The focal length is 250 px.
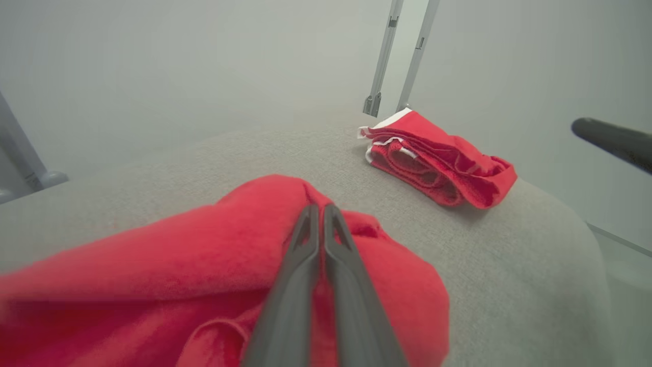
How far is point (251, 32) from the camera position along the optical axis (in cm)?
56.0

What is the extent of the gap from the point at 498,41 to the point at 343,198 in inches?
29.87

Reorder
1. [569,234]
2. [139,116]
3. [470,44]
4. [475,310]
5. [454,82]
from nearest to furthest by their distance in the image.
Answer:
[475,310] → [569,234] → [139,116] → [470,44] → [454,82]

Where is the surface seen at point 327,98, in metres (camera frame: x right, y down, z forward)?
(0.004, -0.331, 0.850)

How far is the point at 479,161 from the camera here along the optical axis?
24.8cm

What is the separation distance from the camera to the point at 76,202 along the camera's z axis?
20.7cm

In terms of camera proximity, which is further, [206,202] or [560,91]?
[560,91]

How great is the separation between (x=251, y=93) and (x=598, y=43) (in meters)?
0.842

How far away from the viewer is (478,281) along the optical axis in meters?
0.207

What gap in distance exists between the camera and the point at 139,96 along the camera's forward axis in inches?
18.65

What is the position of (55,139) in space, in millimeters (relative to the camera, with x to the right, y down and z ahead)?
(-477, -99, 416)

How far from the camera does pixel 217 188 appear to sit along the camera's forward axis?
241 millimetres

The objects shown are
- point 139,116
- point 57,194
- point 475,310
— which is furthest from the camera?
point 139,116

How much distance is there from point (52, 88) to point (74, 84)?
0.032 metres

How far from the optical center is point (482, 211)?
278 millimetres

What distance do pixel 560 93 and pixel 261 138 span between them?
2.576 feet

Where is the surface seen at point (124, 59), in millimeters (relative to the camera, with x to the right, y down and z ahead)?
(-358, -241, 426)

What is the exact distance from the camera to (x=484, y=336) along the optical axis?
0.173 metres

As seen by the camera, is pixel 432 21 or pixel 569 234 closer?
pixel 569 234

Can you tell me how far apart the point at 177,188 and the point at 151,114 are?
0.385m

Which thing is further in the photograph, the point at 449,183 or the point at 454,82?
the point at 454,82

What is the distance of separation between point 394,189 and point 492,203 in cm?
9.4

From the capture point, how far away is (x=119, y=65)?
0.426 metres
